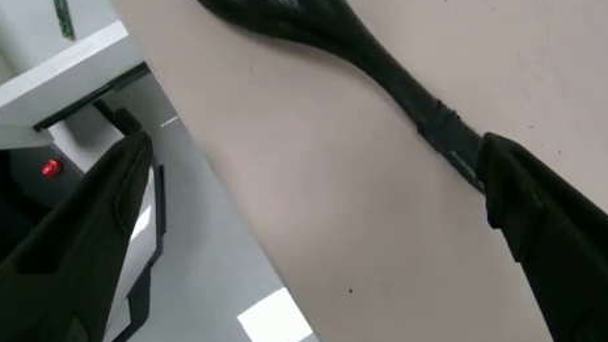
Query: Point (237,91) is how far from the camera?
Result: about 6.4 in
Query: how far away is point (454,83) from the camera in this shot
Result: about 7.1 in
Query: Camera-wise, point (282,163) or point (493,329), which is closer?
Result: point (282,163)
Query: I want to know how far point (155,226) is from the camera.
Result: about 28.6 in
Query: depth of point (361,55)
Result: about 6.3 in
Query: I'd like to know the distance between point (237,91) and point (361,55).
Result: about 1.9 in
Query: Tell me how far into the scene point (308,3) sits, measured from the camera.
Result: about 5.8 in
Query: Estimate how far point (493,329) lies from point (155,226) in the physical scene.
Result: about 24.8 in
